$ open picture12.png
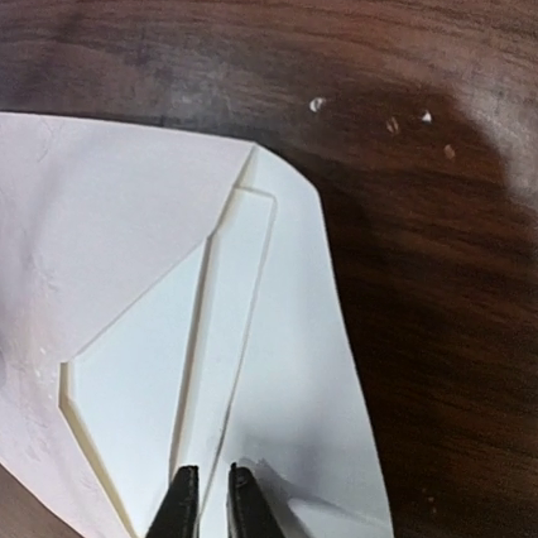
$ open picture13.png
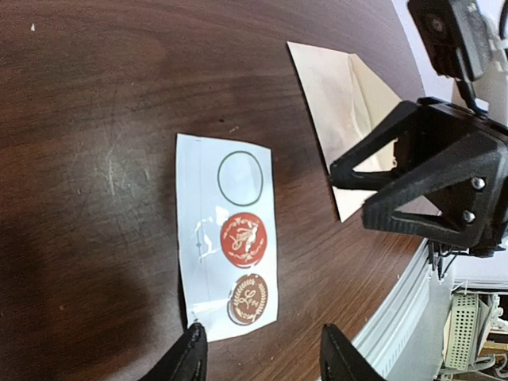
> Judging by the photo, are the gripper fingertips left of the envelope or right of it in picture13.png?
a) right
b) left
b
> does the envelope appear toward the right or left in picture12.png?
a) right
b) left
b
